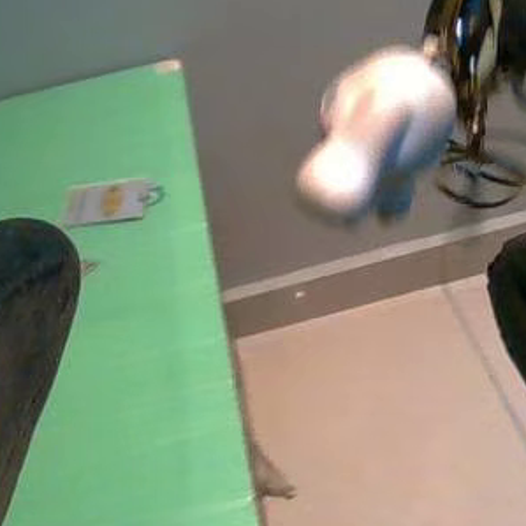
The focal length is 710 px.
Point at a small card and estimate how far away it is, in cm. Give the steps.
Location: (108, 201)
Endpoints: (67, 207), (151, 197)
Apparent span = √((151 − 67)² + (207 − 197)²) = 85 px
Real span ≈ 7.7 cm
Distance = focal length × real span / apparent span = 710 × 7.7 / 85 = 64.3 cm
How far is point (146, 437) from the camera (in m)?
0.457
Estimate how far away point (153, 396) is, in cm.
47.7
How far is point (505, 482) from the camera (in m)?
0.846
